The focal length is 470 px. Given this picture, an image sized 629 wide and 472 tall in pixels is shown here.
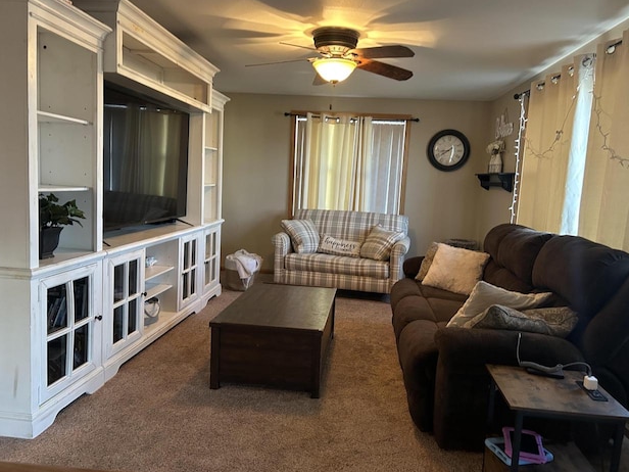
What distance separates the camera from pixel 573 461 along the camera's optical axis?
1853 mm

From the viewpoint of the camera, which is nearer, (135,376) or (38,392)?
(38,392)

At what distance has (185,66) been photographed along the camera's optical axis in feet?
11.7

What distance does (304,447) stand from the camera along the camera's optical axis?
2245mm

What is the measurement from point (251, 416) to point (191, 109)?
2.68 metres

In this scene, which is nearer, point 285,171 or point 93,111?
point 93,111

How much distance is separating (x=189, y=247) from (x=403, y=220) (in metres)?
2.69

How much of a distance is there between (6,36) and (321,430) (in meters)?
2.36

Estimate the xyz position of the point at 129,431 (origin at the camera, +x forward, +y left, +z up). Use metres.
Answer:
(2.33, 0.91, -0.96)

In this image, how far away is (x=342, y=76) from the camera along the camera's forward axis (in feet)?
10.8

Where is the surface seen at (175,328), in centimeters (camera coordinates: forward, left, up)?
(384, 113, -75)

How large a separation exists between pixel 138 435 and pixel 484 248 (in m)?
3.07

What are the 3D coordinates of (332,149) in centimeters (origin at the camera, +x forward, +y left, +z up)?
(591, -22, 108)

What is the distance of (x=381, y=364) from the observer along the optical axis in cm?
328

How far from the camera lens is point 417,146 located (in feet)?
19.2

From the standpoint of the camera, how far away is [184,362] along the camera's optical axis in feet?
10.5

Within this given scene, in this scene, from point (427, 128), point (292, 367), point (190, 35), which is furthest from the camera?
point (427, 128)

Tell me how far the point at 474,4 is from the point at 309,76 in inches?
91.0

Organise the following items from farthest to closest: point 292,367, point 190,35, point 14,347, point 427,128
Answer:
point 427,128 > point 190,35 > point 292,367 > point 14,347

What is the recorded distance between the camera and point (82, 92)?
8.46ft

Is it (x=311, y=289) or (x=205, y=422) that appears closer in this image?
(x=205, y=422)

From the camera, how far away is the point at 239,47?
149 inches

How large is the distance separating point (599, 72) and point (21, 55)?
3157 millimetres
